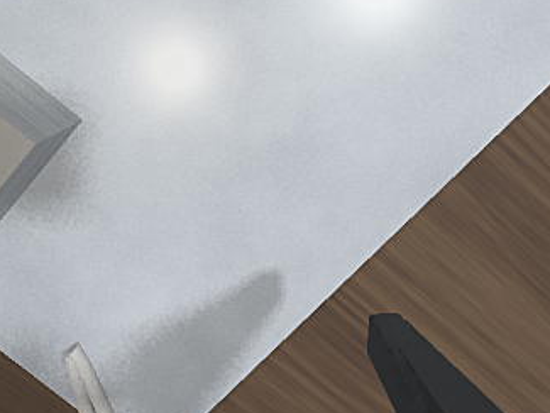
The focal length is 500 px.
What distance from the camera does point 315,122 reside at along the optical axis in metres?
0.156

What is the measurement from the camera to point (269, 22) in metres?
0.145

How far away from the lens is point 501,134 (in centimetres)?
16.6

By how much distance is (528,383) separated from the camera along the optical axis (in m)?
0.196

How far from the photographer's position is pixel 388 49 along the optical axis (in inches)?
6.01

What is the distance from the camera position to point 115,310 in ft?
0.546

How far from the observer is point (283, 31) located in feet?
0.481

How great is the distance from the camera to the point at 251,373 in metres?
0.180
